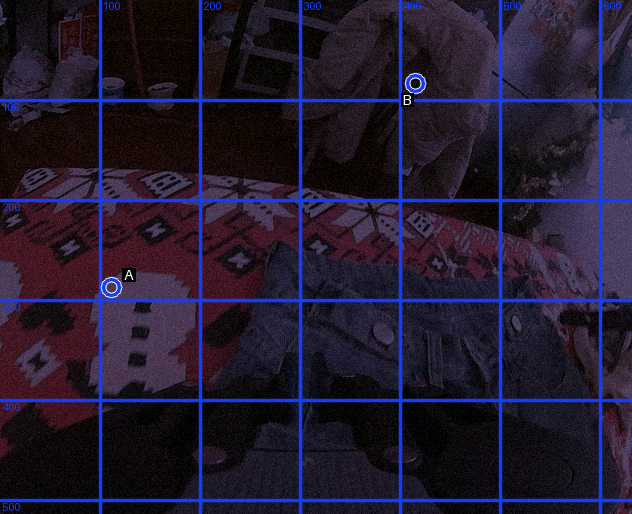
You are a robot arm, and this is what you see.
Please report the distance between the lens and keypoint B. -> The scene depth at keypoint B is 0.79 metres.
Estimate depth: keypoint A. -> Measured from the camera, keypoint A is 0.18 metres away.
